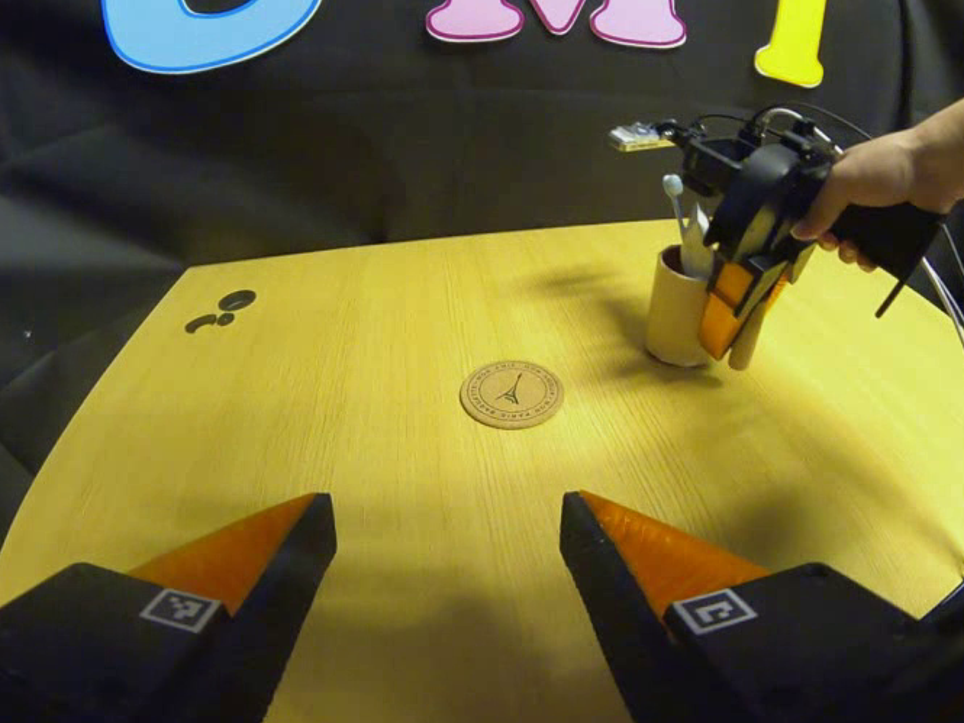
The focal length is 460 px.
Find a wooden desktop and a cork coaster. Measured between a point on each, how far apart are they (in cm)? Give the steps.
Wooden desktop: at (424, 577), depth ≈ 24.4 cm
Cork coaster: at (512, 394), depth ≈ 38.9 cm
Offset across the image ≈ 12.7 cm
Depth offset = 38.9 - 24.4 = 14.5 cm
Straight-line distance = √(offset across the image² + depth offset²) = √(12.7² + 14.5²) = 19.3 cm
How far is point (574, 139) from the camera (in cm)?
59.3
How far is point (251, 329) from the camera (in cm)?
50.5
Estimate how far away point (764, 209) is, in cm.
22.9
